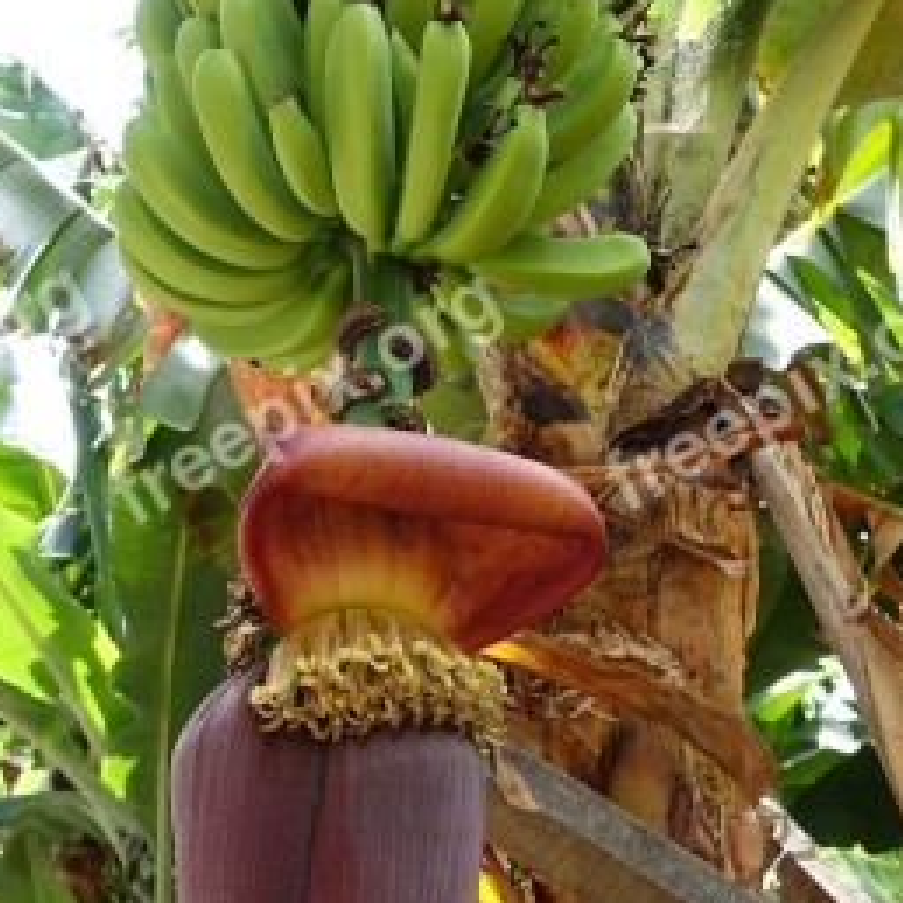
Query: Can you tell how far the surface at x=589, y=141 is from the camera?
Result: 183 centimetres.
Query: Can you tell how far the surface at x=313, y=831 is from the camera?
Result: 150 centimetres.
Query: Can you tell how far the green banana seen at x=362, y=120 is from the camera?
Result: 166 centimetres.
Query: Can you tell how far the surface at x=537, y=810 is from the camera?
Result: 184 centimetres.
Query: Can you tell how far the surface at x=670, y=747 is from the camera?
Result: 209 centimetres.
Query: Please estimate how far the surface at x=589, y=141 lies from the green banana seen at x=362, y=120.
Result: 24 centimetres.
